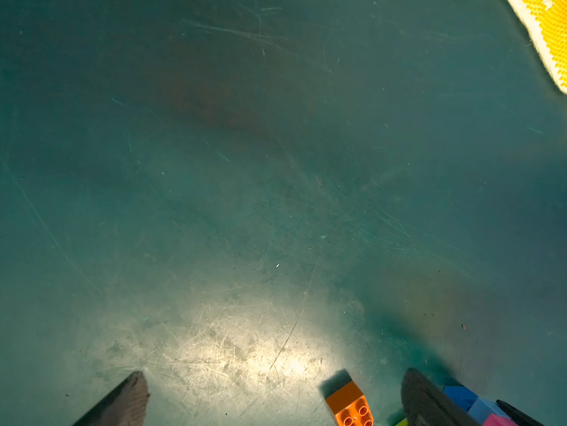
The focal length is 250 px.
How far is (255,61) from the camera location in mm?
185

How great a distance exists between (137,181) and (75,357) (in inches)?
4.83

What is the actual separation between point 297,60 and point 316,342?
0.216 metres

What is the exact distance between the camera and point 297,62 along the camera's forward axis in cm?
19.4

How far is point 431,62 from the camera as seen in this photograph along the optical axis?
0.229 m

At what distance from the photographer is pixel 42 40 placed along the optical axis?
0.148 m

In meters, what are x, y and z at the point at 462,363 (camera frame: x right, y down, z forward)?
(0.197, 0.156, 0.282)

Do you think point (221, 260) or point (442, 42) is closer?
point (221, 260)

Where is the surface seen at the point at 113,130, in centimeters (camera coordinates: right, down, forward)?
(-11.1, -5.0, 16.3)

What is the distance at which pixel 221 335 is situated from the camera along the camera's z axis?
0.649 ft

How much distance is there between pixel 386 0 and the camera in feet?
0.691

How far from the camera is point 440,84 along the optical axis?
9.20 inches

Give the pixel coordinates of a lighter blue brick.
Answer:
(483, 411)

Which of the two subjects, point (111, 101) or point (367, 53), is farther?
point (367, 53)

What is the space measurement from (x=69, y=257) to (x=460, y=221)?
33.2 cm

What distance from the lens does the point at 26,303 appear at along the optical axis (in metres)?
0.157

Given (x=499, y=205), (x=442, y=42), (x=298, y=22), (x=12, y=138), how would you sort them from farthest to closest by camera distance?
(x=499, y=205), (x=442, y=42), (x=298, y=22), (x=12, y=138)

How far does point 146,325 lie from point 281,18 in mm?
230
